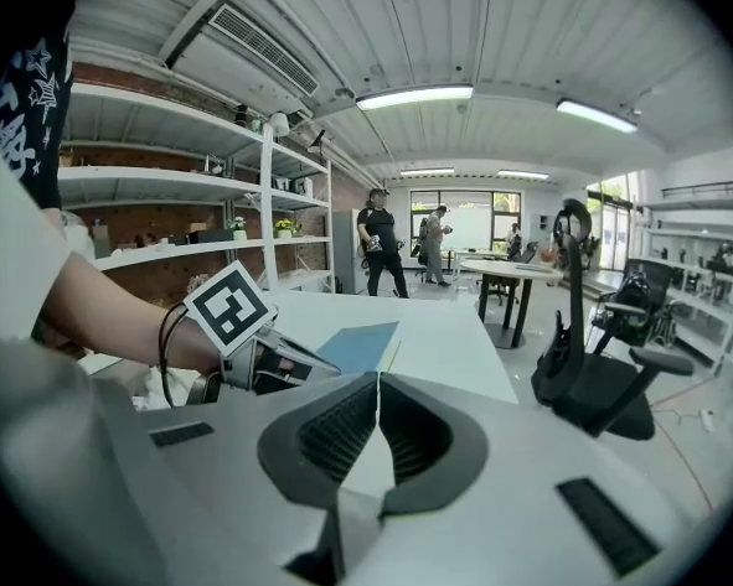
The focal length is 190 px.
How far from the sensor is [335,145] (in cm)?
247.8

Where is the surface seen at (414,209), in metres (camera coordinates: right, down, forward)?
(1.402, -2.434, 5.069)

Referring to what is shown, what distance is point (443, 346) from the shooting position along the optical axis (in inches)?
14.59

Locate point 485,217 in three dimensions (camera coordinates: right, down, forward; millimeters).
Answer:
(3485, -2210, 4646)

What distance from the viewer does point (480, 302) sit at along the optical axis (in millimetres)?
1730

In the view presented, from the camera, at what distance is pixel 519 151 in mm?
2369

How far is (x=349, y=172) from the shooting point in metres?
3.635

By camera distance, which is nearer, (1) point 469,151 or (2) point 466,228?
(1) point 469,151

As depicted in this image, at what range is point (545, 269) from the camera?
4.266ft

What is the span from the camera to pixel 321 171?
6.389 feet

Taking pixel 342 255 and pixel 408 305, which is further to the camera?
pixel 342 255

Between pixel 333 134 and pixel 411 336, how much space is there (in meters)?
3.716

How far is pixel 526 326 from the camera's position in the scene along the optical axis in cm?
180.7

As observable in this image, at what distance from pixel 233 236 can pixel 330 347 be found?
1.224 metres

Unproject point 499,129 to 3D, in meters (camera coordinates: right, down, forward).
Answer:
(2.072, -2.586, 1.930)

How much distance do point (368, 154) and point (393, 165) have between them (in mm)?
836

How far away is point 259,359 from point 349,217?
3.046 m

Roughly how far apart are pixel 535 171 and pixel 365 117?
3804 mm

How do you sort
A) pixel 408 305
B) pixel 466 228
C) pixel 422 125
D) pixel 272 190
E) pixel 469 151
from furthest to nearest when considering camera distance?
pixel 466 228 > pixel 469 151 > pixel 422 125 > pixel 272 190 > pixel 408 305

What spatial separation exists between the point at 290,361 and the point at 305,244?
2841mm

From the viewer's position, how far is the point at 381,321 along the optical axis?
50.5cm

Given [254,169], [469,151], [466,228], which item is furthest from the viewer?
[466,228]

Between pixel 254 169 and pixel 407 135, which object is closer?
pixel 254 169
